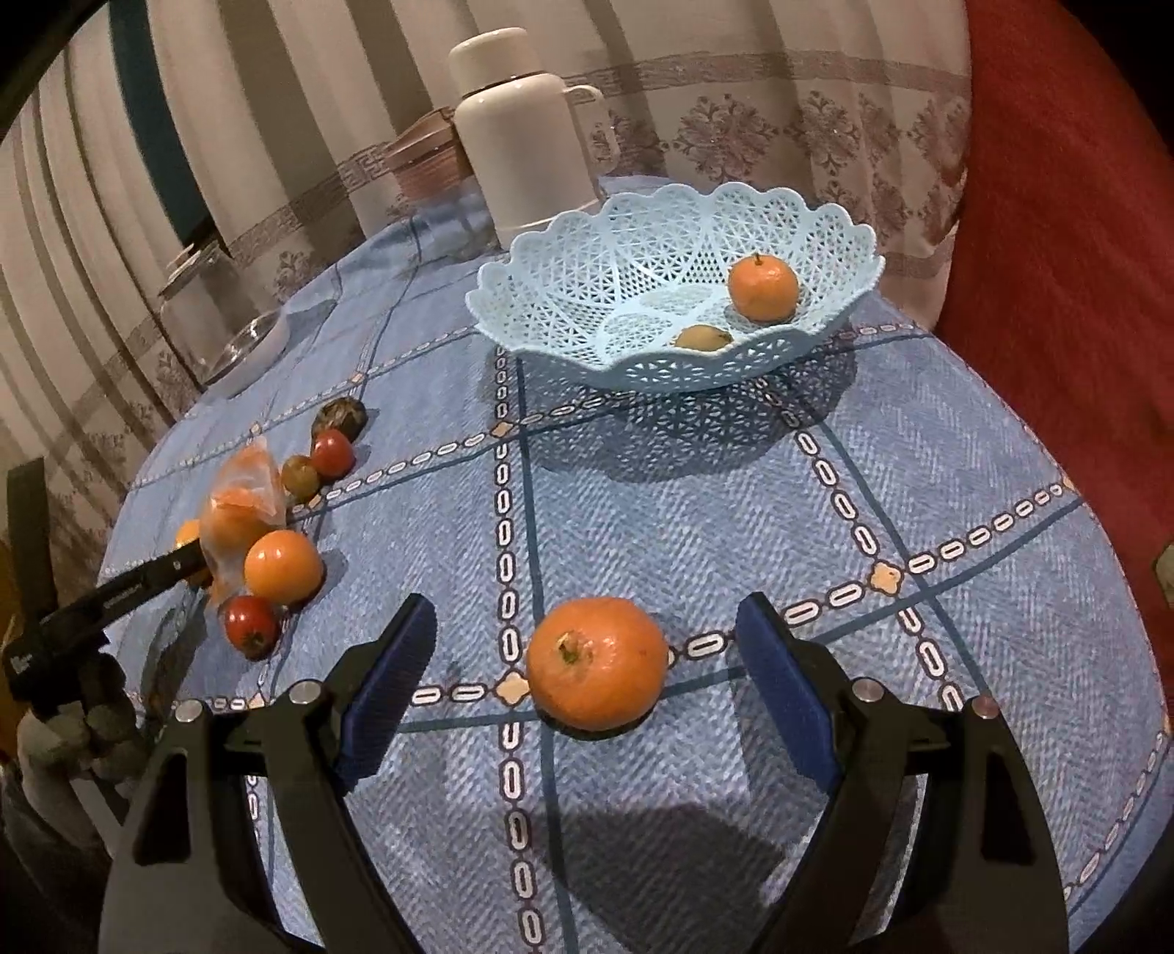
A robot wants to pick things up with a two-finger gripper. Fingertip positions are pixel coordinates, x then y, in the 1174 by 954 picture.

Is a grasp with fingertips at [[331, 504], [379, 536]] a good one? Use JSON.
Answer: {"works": false, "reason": "misses"}

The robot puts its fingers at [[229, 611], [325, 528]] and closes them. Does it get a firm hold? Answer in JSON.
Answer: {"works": false, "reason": "slips"}

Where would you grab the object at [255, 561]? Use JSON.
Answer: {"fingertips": [[226, 652], [337, 542]]}

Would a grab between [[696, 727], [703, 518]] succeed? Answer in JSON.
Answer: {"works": false, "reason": "misses"}

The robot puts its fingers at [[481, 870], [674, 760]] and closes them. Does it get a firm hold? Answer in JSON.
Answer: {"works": false, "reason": "misses"}

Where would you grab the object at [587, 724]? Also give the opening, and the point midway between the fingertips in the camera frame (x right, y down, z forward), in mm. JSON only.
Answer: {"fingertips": [[514, 730], [688, 608]], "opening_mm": 63, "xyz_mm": [6, 55, 122]}

